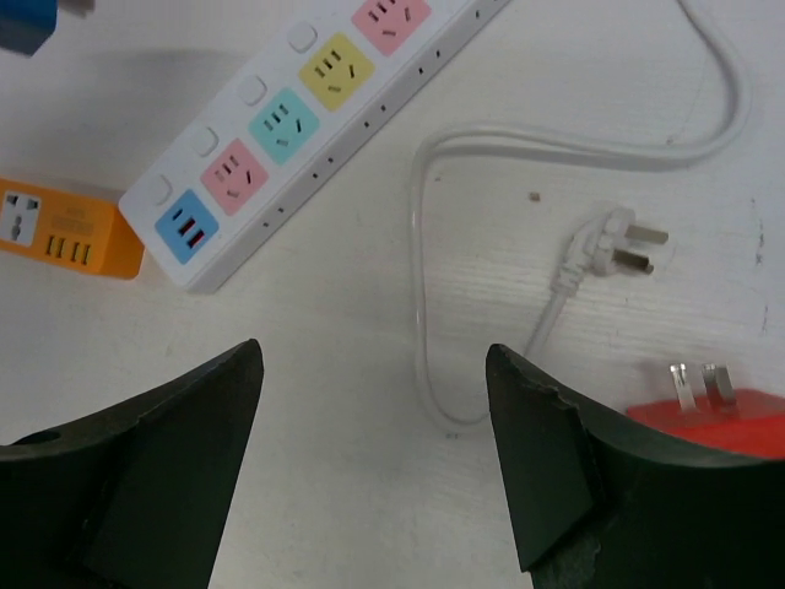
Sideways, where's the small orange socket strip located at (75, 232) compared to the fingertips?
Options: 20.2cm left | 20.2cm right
20.2cm left
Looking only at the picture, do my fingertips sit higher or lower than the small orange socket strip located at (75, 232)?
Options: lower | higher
lower
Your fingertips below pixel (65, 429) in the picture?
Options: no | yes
no
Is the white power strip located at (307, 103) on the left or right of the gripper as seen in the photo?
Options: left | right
left
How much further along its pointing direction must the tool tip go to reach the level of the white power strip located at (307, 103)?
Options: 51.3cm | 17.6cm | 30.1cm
17.6cm
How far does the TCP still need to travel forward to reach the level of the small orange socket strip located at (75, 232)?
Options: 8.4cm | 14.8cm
14.8cm
